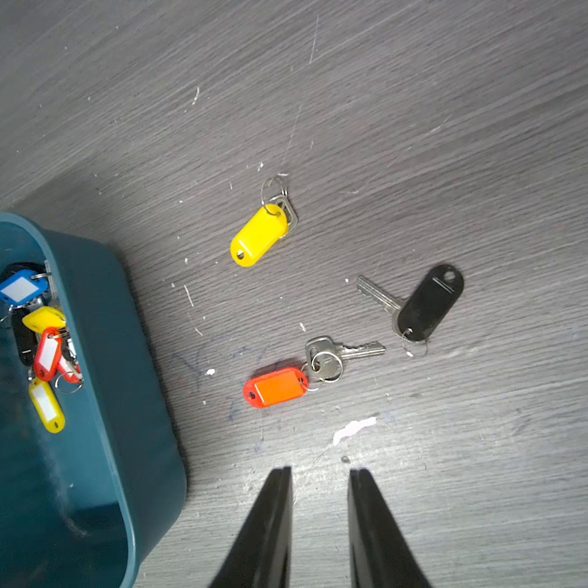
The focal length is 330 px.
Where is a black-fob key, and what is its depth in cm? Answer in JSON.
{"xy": [426, 307], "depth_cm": 20.2}
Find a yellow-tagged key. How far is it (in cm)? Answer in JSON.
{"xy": [40, 393], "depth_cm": 28.7}
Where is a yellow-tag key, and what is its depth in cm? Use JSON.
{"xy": [272, 221], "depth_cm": 22.3}
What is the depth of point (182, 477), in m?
0.255
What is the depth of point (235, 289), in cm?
24.4
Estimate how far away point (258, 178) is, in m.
0.234
